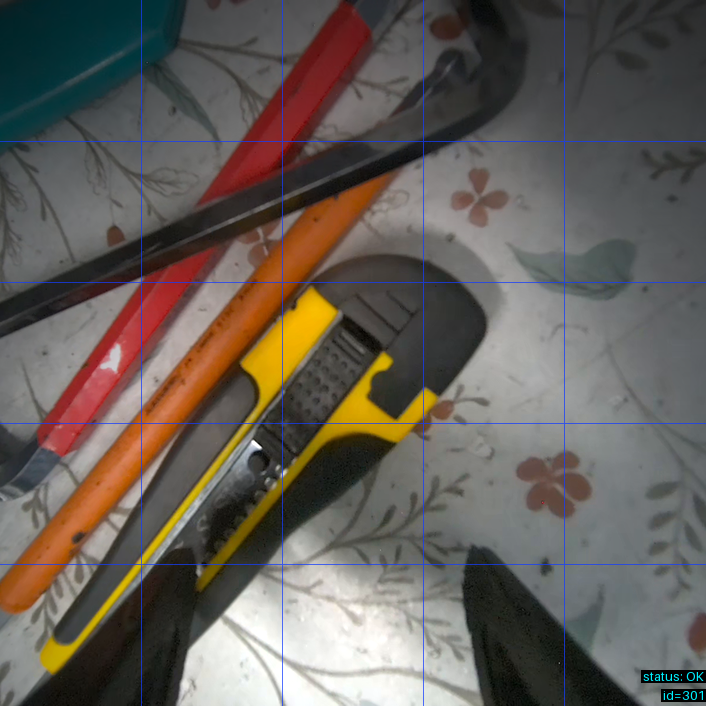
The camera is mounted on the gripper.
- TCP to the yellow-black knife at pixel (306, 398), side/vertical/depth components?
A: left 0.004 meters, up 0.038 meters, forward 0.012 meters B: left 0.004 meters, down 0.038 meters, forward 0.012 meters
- A
